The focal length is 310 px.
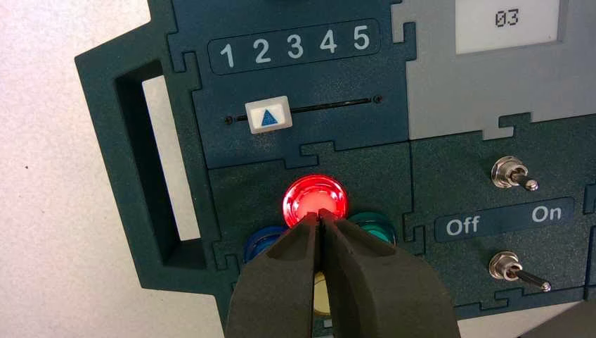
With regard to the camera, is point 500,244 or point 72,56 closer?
point 500,244

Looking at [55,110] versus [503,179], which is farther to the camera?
[55,110]

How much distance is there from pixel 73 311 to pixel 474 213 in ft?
1.05

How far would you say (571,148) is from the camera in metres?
0.16

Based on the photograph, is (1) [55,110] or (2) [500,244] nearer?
(2) [500,244]

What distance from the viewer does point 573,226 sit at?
0.17 meters

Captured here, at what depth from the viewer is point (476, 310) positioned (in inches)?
6.93

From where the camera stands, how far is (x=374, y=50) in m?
0.14

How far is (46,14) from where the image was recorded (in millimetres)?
206

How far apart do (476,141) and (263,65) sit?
0.11m

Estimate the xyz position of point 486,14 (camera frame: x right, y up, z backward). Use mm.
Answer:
(87, 72, -139)

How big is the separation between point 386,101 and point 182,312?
245 mm

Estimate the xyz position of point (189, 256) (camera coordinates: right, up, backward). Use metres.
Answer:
(-0.060, -0.048, -0.169)

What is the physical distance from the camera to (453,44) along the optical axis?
0.14 meters

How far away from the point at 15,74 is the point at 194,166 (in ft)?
0.58

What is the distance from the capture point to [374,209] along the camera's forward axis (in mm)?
158

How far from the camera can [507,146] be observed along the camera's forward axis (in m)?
0.15

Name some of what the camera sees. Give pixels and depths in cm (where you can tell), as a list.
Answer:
- blue button (264, 239)
- yellow button (320, 295)
- teal button (374, 227)
- red button (315, 197): 14.9 cm
- white slider (268, 115): 12.8 cm
